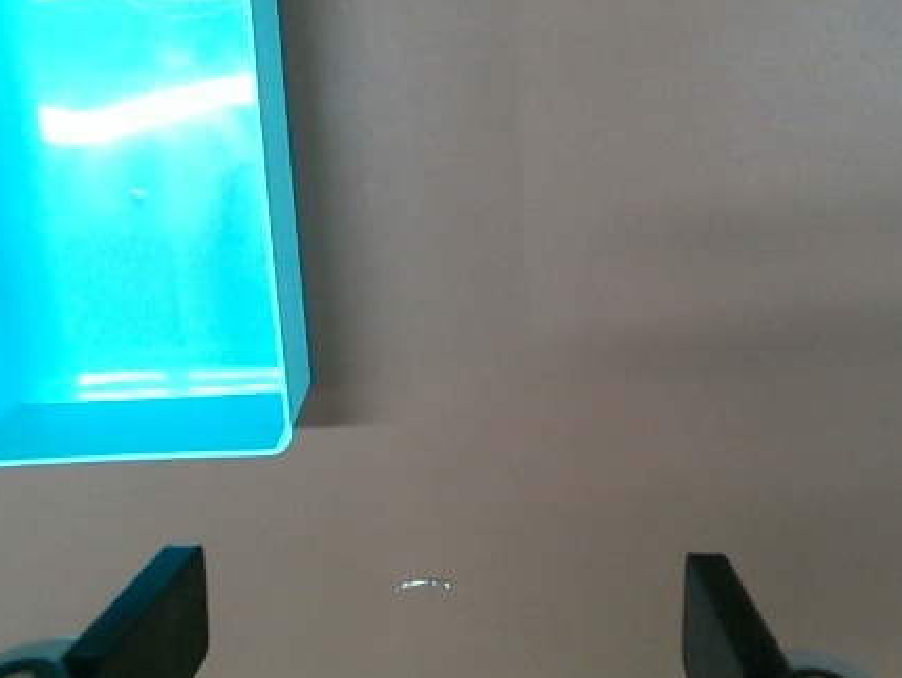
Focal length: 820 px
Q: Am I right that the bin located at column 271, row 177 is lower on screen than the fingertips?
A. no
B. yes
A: A.
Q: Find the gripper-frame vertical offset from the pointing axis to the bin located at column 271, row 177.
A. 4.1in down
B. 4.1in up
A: B.
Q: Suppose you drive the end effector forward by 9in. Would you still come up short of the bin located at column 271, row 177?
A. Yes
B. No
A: A.
